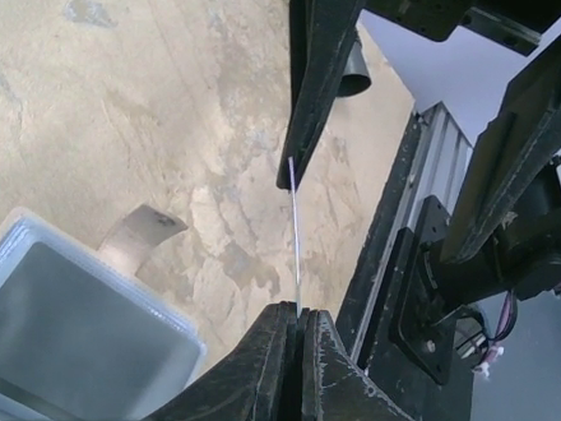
In the real scene, the surface at 472,412 and the surface at 124,411 are separated by 33.2 centimeters, point to point.
Weighing the surface at 472,412 against the surface at 417,193 for camera distance, the nearer is the surface at 472,412.
The distance separating the surface at 417,193 and the surface at 480,183 is roughly 38.4 centimeters.
In the real scene, the surface at 344,362 and the surface at 232,360 are separated by 2.1 centimeters, point to point.
The distance between the lens and the surface at 370,166 is 50.8 centimeters.
